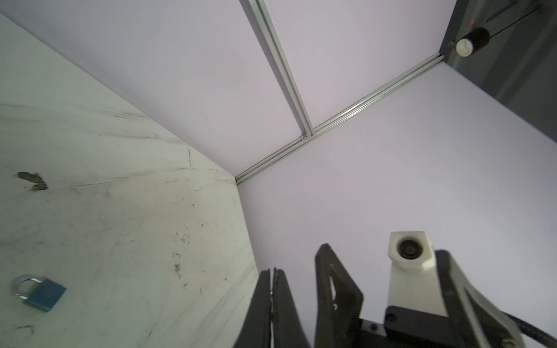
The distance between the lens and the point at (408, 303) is 16.3cm.
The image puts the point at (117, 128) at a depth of 42.5cm.
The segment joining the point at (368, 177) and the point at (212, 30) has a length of 64.3cm.
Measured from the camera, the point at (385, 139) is 73.8cm away.
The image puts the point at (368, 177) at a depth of 71.3cm.
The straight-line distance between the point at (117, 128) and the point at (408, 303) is 55.6cm.
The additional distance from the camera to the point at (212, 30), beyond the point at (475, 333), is 37.1cm.
